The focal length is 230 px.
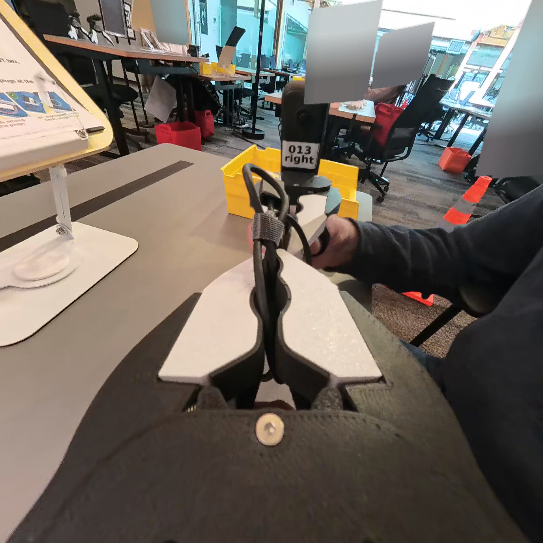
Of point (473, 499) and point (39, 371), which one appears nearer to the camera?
point (473, 499)

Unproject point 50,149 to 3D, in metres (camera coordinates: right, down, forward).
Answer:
(-0.254, -0.140, 0.262)

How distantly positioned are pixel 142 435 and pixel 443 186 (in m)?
4.08

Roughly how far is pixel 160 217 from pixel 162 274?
0.18 m

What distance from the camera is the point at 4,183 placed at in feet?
5.08

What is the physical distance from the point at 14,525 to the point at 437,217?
3003mm

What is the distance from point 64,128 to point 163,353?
36.5 cm

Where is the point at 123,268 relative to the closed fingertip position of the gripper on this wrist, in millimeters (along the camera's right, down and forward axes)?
(-241, 5, 228)

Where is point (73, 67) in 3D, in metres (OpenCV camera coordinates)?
(-1.769, -1.825, 2.040)

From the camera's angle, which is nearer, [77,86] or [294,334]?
[294,334]

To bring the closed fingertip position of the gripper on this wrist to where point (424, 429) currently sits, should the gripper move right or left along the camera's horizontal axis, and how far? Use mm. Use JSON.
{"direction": "right", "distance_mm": 35}

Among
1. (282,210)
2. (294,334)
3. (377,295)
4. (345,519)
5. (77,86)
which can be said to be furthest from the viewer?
(377,295)

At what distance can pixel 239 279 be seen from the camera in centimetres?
10.1

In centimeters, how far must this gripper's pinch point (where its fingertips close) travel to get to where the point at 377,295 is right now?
142.6

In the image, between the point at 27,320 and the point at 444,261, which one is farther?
the point at 444,261

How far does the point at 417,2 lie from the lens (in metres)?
4.59

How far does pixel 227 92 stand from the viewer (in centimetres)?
361.4

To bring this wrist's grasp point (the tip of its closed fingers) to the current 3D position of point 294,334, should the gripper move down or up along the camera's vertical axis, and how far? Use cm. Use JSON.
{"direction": "down", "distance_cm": 3.1}

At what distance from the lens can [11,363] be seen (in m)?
0.25

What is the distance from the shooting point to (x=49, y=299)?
30.7cm

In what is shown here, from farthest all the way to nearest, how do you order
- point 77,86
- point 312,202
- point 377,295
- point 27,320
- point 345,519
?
point 377,295 → point 77,86 → point 27,320 → point 312,202 → point 345,519

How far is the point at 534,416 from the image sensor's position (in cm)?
18.3

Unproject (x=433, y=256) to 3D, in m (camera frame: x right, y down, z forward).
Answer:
(0.244, -0.023, 0.343)

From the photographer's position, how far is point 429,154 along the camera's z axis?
4.46 meters

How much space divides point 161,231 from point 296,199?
329 mm

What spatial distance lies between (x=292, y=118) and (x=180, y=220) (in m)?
0.35

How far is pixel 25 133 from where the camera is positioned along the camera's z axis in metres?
0.25
